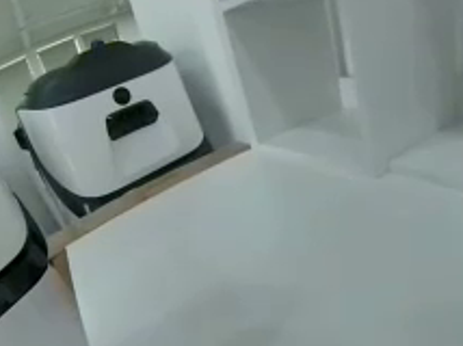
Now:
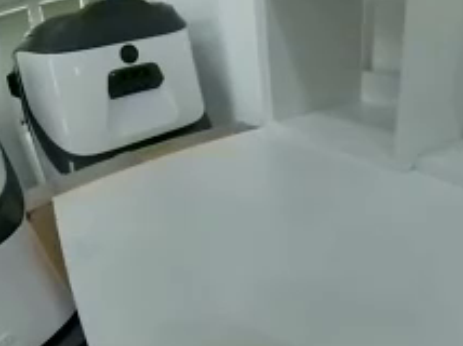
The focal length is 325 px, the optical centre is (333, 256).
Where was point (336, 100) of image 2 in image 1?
[315, 113]
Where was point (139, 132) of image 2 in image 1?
[144, 167]
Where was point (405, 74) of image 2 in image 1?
[360, 84]
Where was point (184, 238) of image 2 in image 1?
[177, 272]
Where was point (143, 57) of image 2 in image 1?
[136, 96]
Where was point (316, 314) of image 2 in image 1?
[285, 330]
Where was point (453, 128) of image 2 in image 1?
[426, 123]
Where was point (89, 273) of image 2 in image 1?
[100, 313]
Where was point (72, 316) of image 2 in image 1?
out of view
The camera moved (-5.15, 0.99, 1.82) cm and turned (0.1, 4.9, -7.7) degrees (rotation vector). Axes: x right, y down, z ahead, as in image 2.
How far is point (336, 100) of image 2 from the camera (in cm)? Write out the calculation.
In image 1: (315, 113)
Lens distortion: too large to triangulate
Estimated depth ≈ 60.3 cm
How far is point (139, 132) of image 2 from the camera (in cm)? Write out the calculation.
In image 1: (144, 167)
Lens distortion: too large to triangulate
Estimated depth ≈ 83.9 cm
